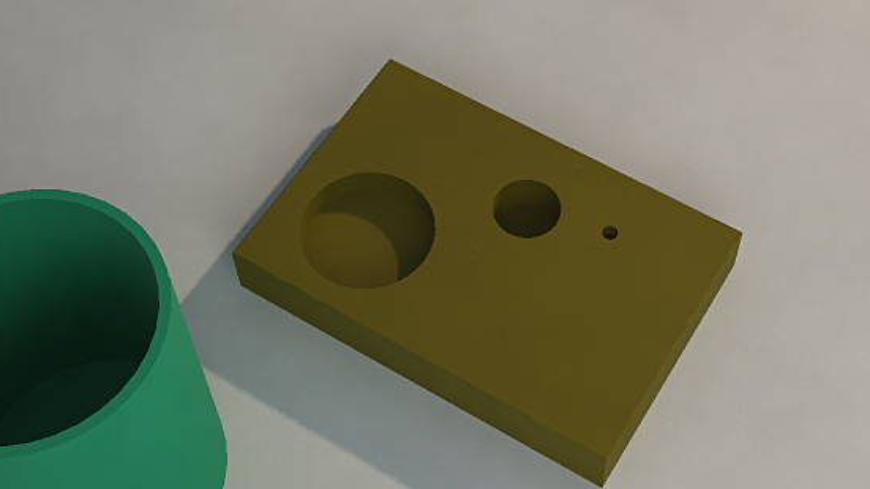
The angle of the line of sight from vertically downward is 30 degrees.
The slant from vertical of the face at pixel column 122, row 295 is 0 degrees.
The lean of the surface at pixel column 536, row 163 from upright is 90 degrees.
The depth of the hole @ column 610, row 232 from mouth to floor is 0.005 m.
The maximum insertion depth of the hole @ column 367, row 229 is 0.011 m.
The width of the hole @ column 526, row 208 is 0.022 m.
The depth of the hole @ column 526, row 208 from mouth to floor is 0.015 m.
